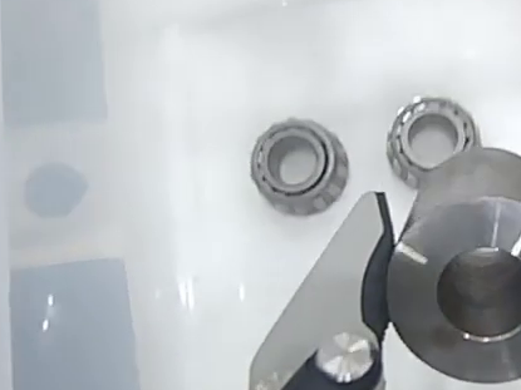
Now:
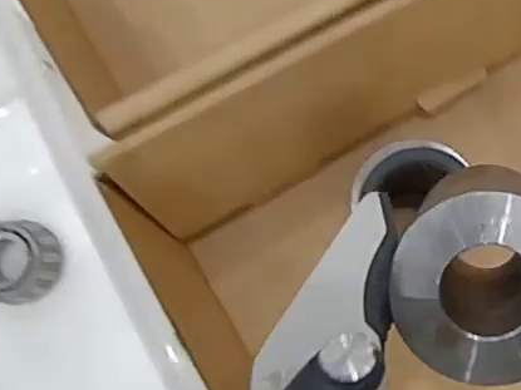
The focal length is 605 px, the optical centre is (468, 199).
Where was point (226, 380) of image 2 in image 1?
out of view
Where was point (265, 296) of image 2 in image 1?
out of view
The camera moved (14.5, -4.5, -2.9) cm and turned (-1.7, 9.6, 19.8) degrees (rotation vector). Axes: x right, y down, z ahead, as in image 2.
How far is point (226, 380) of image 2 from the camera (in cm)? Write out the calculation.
Same point in image 1: out of view, so can't triangulate
Estimated depth ~ 22.6 cm
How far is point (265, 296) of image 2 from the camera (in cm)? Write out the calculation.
Same point in image 1: out of view, so can't triangulate
Estimated depth ~ 28.4 cm
